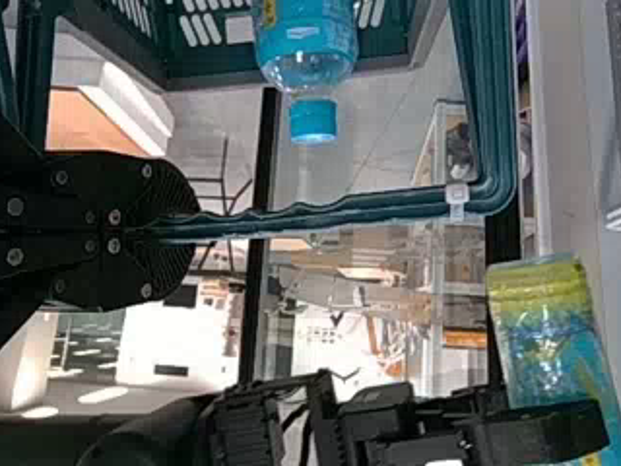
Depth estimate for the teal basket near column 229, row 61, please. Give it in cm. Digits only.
37.4
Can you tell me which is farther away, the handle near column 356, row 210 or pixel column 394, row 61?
pixel column 394, row 61
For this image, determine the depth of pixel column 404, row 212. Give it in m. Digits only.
0.169
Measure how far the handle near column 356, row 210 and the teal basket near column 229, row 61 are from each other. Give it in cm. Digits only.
26.2
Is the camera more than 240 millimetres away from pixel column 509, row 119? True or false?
False.
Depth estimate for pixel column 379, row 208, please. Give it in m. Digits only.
0.170
